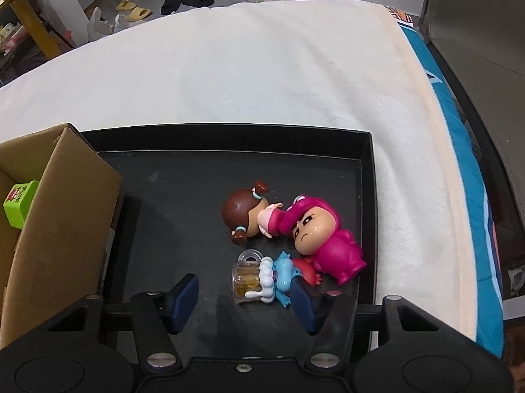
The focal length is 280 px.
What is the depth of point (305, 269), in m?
0.175
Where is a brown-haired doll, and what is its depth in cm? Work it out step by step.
Location: (243, 205)
Edges: (239, 189), (258, 233)
Size in pixels = sqrt((258 - 239)^2 + (233 - 189)^2) = 48 px
Actual size ≈ 3.3 cm
Distance = focal length * actual size / size in pixels = 280 * 3.3 / 48 = 19.2 cm
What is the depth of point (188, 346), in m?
0.178
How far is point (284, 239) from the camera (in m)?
0.197
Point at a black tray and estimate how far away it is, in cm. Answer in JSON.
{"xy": [179, 172], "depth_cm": 24.1}
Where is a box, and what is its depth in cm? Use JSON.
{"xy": [57, 249], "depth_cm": 14.8}
